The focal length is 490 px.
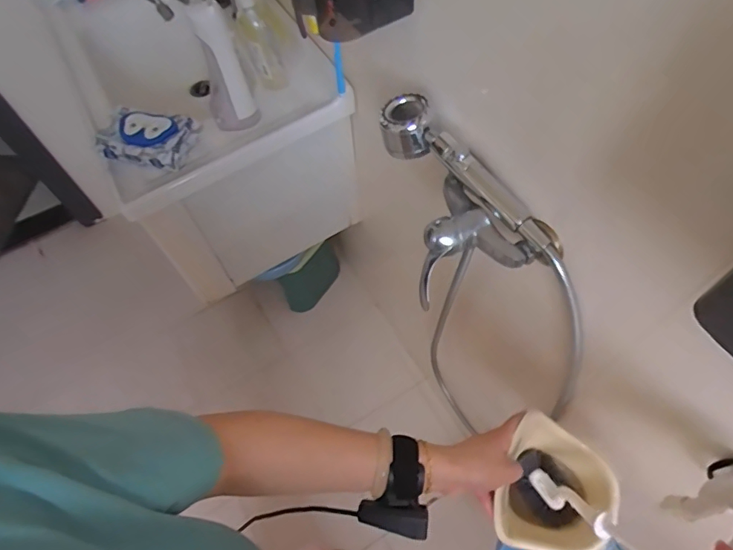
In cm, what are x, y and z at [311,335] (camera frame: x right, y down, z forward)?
(-16.4, 18.2, 147.6)

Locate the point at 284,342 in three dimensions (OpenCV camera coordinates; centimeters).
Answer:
(-24.4, 20.0, 146.4)

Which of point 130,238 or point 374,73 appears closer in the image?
point 374,73

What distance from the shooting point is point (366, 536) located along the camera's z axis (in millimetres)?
1257

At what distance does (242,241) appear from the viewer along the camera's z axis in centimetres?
106.7

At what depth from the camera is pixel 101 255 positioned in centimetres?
155.7

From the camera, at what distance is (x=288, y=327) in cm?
147.1

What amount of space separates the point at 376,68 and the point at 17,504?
776 mm

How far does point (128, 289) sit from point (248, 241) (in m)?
0.712

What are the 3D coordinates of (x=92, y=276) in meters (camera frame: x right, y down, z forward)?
(-0.865, 0.006, 1.555)

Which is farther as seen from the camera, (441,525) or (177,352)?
(177,352)

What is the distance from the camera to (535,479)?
0.666m

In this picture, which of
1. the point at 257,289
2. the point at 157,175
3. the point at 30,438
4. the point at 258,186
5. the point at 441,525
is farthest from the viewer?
the point at 257,289

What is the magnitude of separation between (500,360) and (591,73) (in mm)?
536

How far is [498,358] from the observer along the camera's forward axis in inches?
38.81

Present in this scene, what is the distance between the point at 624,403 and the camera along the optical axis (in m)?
0.614

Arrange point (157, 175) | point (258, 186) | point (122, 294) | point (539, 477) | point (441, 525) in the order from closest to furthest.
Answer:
point (539, 477) → point (157, 175) → point (258, 186) → point (441, 525) → point (122, 294)

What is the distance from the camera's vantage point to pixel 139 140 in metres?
0.817

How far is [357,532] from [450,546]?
0.235 m

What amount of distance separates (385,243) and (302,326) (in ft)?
1.158

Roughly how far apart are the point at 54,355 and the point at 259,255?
0.821m

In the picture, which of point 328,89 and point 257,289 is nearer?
point 328,89

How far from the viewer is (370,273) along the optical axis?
4.797ft
